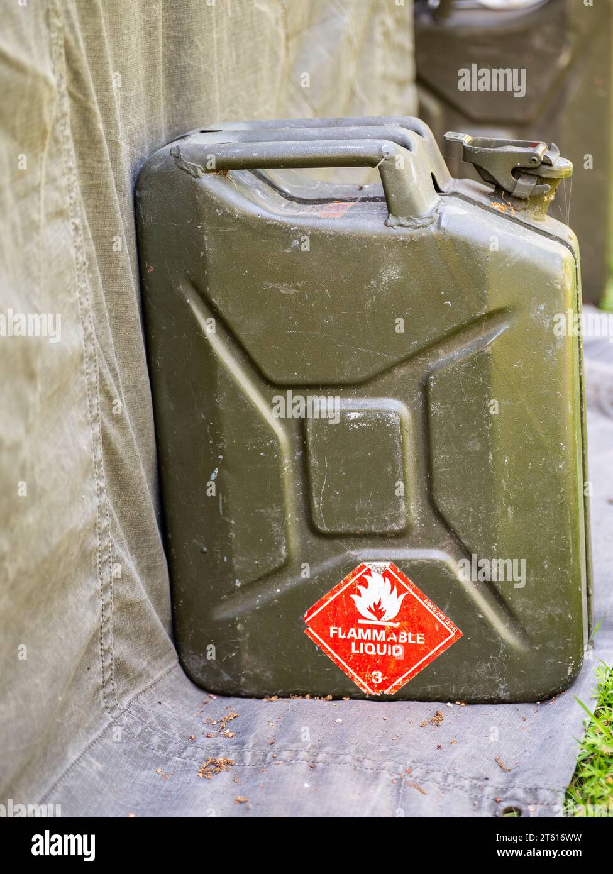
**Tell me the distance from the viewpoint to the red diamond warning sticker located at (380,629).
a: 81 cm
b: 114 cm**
b

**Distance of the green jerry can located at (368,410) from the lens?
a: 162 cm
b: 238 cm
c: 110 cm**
c

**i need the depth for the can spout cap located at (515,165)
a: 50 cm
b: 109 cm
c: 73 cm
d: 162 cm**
b

